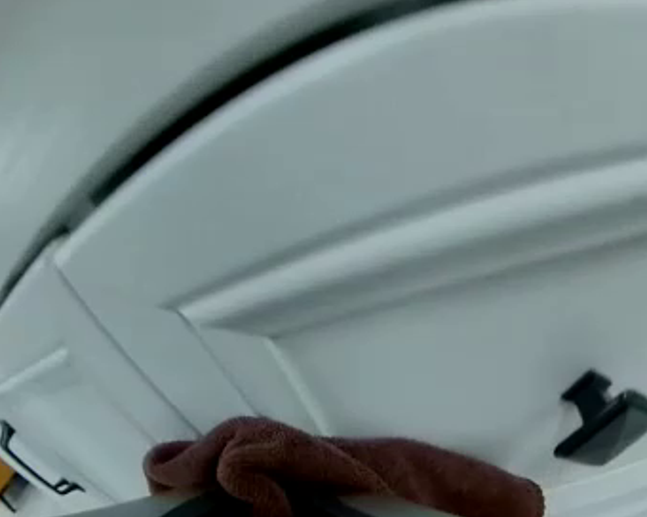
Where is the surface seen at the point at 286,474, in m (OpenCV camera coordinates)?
(-0.010, 0.071, 0.077)

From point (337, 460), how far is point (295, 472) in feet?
0.052

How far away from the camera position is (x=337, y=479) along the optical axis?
81 millimetres

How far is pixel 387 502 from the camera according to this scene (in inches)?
2.82

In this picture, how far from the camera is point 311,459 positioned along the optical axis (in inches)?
3.21

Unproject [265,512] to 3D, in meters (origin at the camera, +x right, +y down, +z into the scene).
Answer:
(-0.015, 0.078, 0.065)

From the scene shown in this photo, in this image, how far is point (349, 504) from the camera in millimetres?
70

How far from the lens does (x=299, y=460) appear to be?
0.080m

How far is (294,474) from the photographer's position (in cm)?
7.8

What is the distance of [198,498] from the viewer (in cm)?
6.2

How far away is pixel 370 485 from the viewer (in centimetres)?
8.3

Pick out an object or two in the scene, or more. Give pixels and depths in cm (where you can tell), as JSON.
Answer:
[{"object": "cabinet door", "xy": [461, 268]}, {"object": "handle", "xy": [604, 415]}, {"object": "cloth", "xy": [352, 472], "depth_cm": 8.4}]
